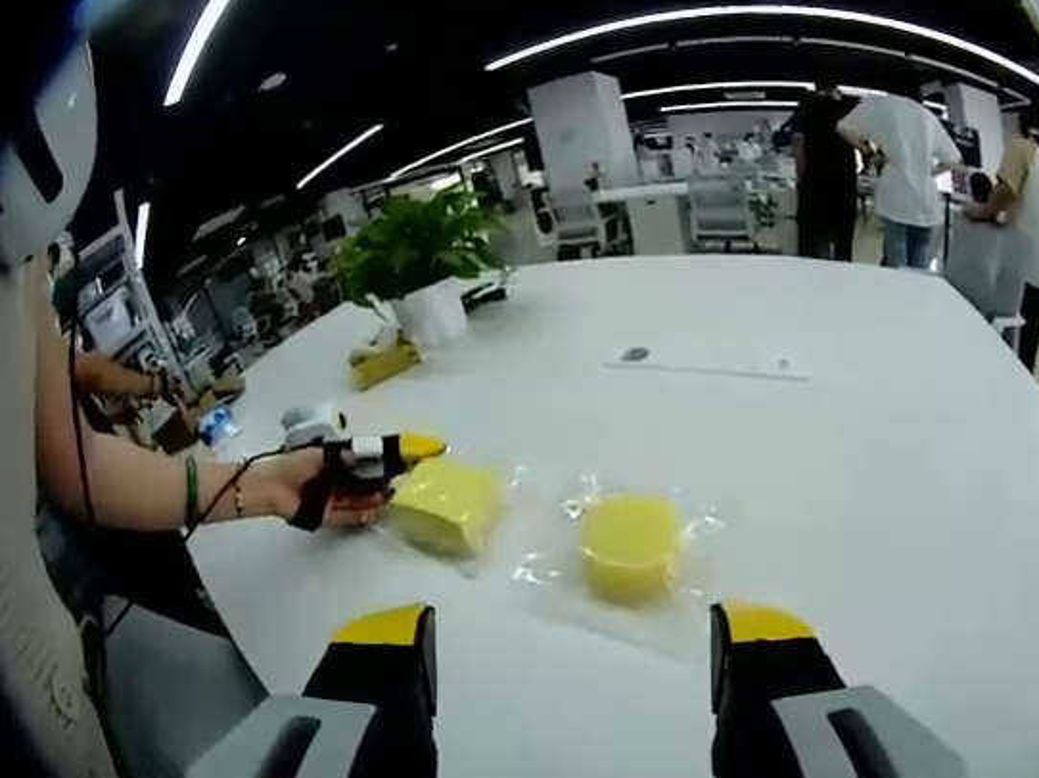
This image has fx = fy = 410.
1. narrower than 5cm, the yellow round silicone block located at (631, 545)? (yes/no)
no
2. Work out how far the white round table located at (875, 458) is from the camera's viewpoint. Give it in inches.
12.5in
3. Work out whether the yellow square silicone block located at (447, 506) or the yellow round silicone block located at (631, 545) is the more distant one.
the yellow square silicone block
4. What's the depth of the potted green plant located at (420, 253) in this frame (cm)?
66.7cm
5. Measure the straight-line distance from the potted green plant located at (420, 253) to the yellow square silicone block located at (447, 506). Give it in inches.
21.2in
